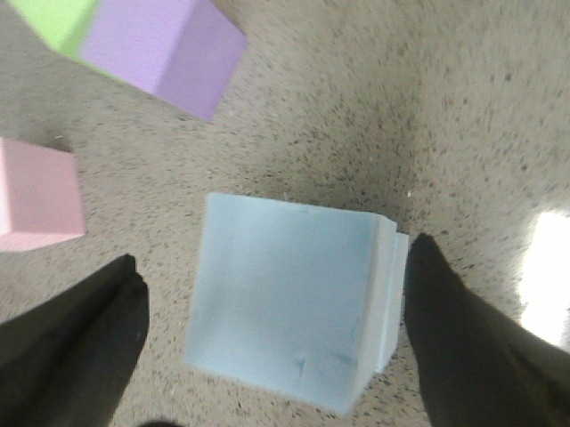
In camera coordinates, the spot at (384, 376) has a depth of 235 millimeters.
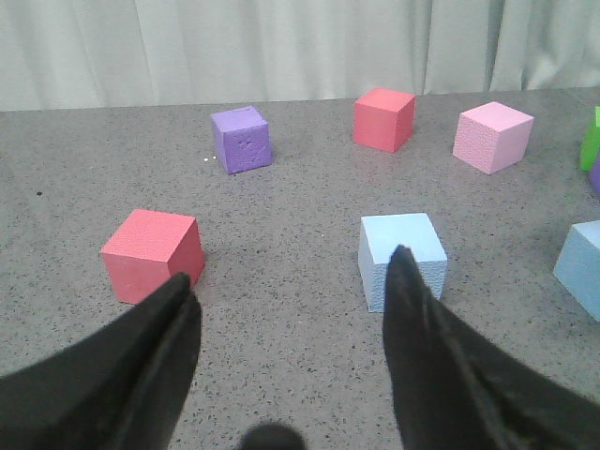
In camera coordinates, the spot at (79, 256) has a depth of 471 millimeters.
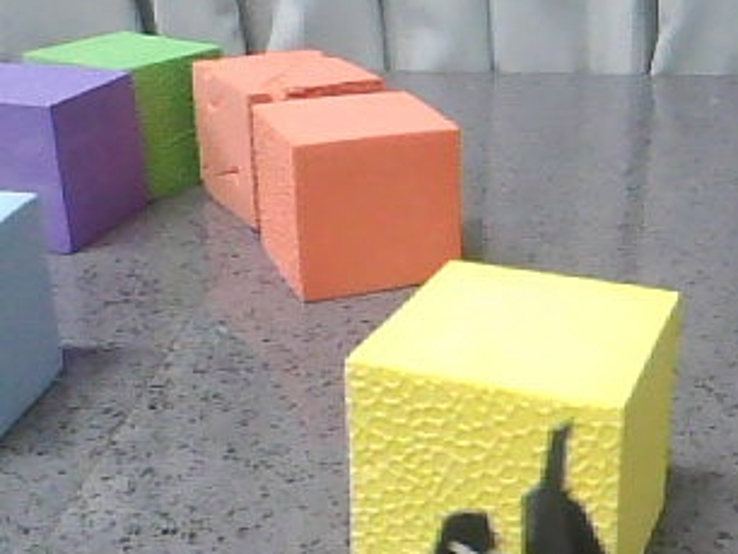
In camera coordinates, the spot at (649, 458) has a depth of 266 millimeters.
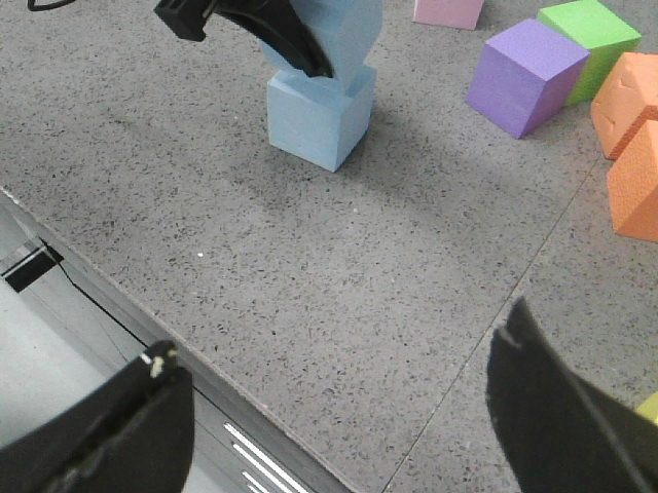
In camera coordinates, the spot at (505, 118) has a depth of 423 millimeters.
